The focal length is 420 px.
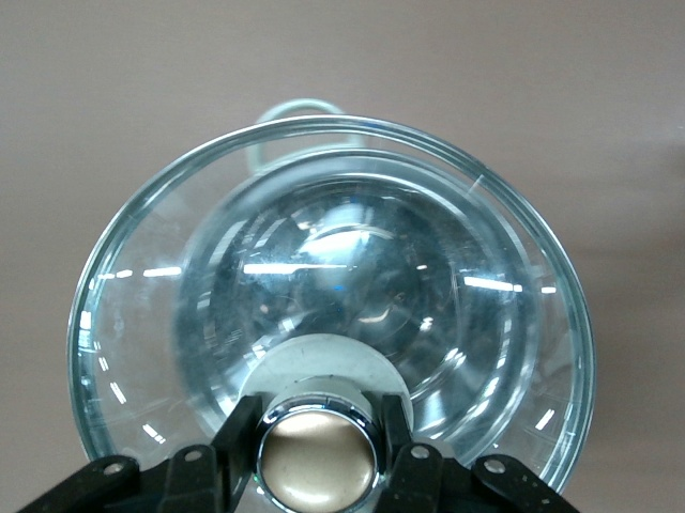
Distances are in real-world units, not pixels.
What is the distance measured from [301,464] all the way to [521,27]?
390mm

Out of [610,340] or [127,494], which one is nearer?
[127,494]

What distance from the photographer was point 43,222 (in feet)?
1.298

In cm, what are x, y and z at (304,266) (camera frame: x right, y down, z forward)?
(-2.1, 0.3, 21.5)

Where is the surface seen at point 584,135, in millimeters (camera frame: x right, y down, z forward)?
(216, -114, 372)

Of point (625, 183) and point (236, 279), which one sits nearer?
point (236, 279)

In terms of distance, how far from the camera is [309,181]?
0.203 m

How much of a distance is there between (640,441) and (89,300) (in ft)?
1.643

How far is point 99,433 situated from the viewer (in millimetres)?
203

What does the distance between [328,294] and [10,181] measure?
362 millimetres

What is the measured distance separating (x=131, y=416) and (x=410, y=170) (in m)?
0.189

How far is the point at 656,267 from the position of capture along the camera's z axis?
388mm

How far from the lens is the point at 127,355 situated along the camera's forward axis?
0.214 metres

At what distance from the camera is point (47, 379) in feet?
1.378

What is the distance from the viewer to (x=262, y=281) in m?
0.217

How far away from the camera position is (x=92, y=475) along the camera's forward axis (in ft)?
0.341

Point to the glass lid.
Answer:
(320,311)

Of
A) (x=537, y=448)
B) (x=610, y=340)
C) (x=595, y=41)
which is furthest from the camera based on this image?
(x=610, y=340)
